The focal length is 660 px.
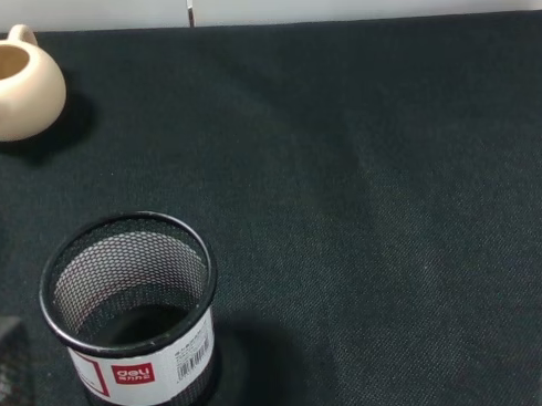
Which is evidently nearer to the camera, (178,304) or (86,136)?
(178,304)

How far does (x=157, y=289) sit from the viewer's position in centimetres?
41.8

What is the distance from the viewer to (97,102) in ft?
1.901

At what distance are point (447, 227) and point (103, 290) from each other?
0.807 feet

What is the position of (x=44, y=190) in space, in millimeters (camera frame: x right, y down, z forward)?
(-172, -9, 509)

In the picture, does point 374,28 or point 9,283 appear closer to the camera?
point 9,283

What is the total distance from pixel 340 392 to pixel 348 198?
156 millimetres

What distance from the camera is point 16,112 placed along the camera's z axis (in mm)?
507

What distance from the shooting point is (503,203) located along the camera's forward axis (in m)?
0.501

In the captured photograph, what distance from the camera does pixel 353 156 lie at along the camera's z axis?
53.5cm

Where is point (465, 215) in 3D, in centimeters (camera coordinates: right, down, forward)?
(14.3, 0.9, 49.4)

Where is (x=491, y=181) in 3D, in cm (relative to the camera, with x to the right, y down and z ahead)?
(16.9, -1.6, 51.6)

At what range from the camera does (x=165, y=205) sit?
1.639ft

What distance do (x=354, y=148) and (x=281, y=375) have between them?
0.685 ft

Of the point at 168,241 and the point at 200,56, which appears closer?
the point at 168,241

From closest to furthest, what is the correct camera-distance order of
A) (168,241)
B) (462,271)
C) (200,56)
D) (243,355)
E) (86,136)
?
(168,241)
(243,355)
(462,271)
(86,136)
(200,56)

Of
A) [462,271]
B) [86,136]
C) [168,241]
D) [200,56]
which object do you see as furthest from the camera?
[200,56]

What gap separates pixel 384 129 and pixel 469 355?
210 mm

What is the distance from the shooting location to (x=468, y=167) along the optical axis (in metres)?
0.526

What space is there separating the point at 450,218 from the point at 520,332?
0.098 m

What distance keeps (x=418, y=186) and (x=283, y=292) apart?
0.469 feet

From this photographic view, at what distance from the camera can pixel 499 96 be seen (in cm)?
58.4

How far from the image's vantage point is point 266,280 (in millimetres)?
455
